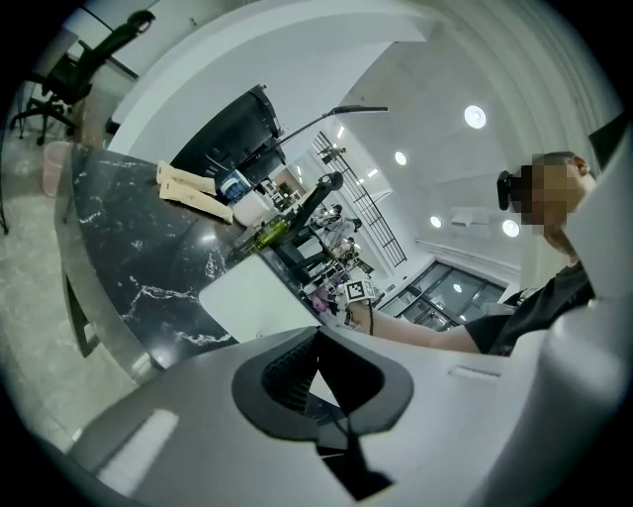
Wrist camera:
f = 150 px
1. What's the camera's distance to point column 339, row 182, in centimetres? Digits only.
104.4
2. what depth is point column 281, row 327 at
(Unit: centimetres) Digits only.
29.2
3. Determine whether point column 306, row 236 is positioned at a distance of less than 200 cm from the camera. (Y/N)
Y
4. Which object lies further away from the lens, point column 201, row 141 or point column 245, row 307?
point column 201, row 141
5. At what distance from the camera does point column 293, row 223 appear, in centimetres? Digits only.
107.4
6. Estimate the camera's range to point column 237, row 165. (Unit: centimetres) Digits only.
106.3
